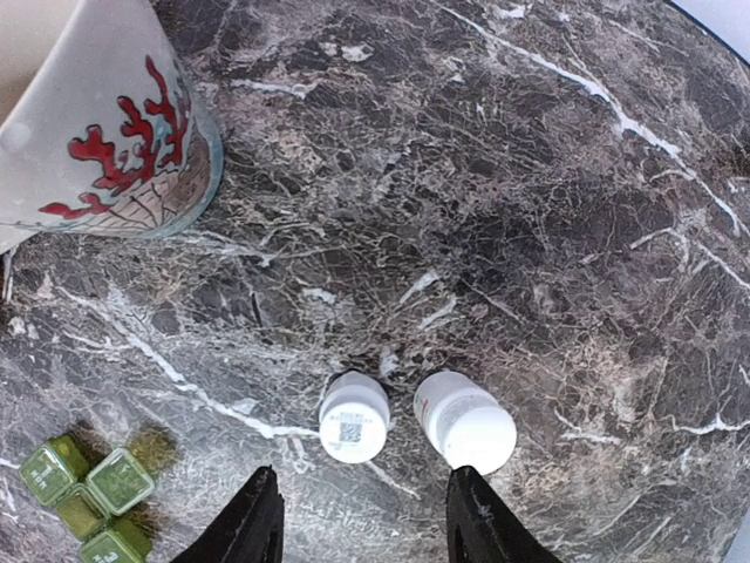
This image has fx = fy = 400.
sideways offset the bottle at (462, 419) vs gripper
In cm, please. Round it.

4 right

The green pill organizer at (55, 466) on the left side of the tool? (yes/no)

yes

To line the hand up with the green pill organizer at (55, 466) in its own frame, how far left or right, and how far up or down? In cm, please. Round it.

17 left, 7 down

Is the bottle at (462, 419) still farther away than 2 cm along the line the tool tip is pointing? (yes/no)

yes

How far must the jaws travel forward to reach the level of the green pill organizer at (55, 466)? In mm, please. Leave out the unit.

37

